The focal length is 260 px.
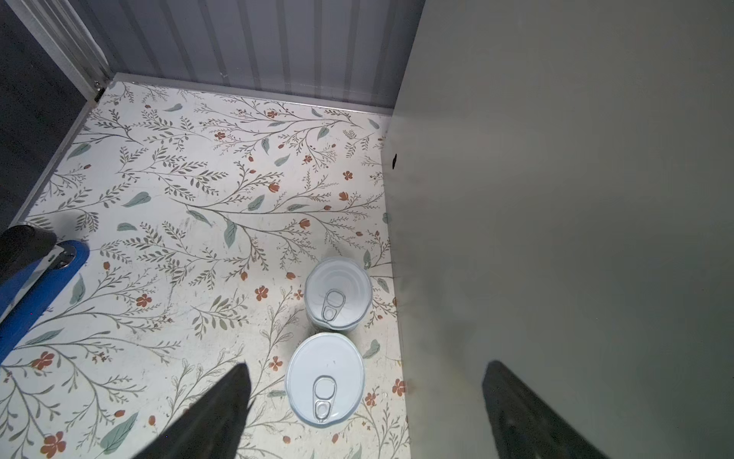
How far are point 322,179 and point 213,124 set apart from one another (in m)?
0.200

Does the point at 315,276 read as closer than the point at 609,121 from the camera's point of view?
No

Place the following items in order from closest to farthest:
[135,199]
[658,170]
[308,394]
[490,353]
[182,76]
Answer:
1. [658,170]
2. [490,353]
3. [308,394]
4. [135,199]
5. [182,76]

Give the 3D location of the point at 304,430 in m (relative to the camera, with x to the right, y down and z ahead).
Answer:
(-0.067, 0.197, 0.271)

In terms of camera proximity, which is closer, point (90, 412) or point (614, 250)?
point (614, 250)

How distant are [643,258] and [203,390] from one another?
355 mm

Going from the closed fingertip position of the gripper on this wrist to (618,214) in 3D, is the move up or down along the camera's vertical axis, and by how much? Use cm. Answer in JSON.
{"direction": "up", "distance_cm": 5.6}

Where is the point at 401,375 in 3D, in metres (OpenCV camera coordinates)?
(0.041, 0.163, 0.309)

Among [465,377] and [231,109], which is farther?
[231,109]

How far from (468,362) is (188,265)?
1.082ft

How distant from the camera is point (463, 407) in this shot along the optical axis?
0.186 m

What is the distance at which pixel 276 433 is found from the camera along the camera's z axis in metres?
0.266

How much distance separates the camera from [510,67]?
14.6 centimetres

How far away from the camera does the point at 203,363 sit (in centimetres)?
28.0

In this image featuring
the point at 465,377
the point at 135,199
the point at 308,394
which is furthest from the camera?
the point at 135,199

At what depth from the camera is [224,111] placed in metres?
0.438

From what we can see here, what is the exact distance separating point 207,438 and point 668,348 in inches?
5.36

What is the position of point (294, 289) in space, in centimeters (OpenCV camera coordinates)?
(-9.4, 7.2, 33.1)

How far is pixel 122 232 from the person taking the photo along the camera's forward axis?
1.064 ft

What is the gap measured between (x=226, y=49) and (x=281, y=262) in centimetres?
36.7

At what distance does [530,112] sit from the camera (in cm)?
13.1

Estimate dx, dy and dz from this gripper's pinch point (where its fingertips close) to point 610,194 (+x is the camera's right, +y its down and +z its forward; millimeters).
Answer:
(90, -63, 0)

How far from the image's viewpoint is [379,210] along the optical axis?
40.6 centimetres

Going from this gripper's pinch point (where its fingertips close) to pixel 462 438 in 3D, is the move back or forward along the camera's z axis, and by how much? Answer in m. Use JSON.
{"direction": "forward", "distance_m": 0.091}

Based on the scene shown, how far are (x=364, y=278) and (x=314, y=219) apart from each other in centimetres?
13.3

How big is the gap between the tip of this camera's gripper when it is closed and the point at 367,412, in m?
0.238

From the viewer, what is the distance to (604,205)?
0.097 m
